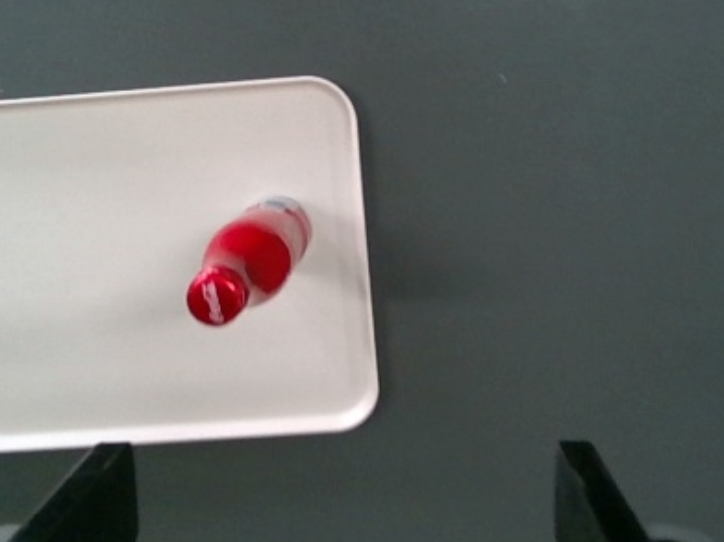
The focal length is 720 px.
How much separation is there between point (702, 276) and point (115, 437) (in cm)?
46.8

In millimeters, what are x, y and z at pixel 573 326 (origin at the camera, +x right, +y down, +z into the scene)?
(161, 42, 545)

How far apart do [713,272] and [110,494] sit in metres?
0.506

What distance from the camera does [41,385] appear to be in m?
0.565

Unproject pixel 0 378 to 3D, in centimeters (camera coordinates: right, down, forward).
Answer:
(-27.8, 8.2, 56.4)

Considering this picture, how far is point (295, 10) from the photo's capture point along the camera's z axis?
1.626 feet

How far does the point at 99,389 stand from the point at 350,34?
1.087 feet

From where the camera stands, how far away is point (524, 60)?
500mm

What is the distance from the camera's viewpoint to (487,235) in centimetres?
53.0

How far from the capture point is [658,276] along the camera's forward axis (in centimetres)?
53.4

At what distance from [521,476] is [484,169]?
24.5cm

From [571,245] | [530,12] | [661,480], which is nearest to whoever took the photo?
[530,12]

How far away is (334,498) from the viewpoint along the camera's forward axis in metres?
0.581

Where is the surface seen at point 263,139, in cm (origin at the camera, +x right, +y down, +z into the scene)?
(-7.1, -9.6, 51.6)

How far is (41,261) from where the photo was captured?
1.778 ft

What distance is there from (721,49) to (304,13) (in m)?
0.302

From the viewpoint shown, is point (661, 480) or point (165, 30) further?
point (661, 480)

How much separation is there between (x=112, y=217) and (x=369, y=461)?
0.272 meters

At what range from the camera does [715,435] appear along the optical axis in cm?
56.2

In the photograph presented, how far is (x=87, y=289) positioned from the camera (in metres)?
0.546

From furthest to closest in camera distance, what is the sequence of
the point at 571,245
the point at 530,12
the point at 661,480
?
the point at 661,480
the point at 571,245
the point at 530,12

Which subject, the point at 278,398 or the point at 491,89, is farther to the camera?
the point at 278,398
